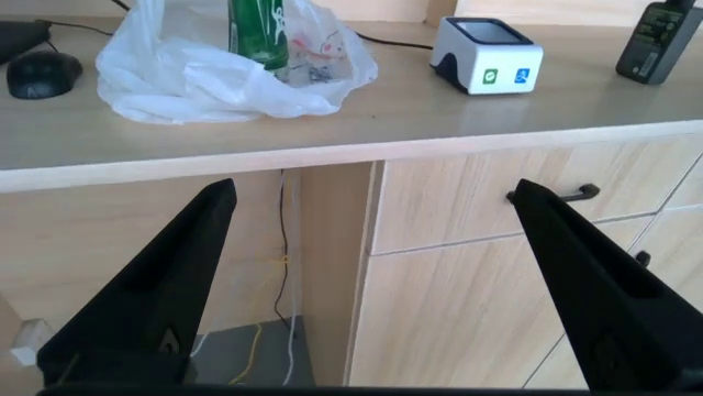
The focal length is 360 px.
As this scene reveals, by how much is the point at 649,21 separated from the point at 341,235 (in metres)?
0.530

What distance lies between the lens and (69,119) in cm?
32.5

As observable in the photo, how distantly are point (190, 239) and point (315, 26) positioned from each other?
46.3cm

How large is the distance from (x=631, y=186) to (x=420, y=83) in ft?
1.103

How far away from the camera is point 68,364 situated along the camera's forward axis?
6.2 centimetres

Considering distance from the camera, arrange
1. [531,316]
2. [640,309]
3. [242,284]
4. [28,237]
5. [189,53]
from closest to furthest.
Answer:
[640,309] < [189,53] < [531,316] < [28,237] < [242,284]

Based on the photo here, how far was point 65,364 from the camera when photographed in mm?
62

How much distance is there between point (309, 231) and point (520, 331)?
1.469 feet

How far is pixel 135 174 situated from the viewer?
286 millimetres

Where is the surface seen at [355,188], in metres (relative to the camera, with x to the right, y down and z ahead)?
(0.007, -0.019, 0.423)

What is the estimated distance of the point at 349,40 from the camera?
415 mm

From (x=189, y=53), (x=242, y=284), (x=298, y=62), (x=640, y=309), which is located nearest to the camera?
(x=640, y=309)

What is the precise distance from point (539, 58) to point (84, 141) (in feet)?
1.586

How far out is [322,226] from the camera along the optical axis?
62.2 centimetres

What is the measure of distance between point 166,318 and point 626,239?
72.7 centimetres

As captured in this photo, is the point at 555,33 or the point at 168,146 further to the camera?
the point at 555,33

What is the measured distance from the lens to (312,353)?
0.986m

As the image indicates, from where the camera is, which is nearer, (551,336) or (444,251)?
(444,251)

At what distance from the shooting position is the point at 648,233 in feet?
2.032

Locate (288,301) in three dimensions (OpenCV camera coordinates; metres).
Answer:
(-0.185, 0.295, 1.101)

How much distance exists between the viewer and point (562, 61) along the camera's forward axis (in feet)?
1.829

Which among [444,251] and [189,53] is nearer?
[189,53]

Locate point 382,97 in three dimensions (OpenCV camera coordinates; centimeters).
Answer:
(3.7, -11.9, 39.9)
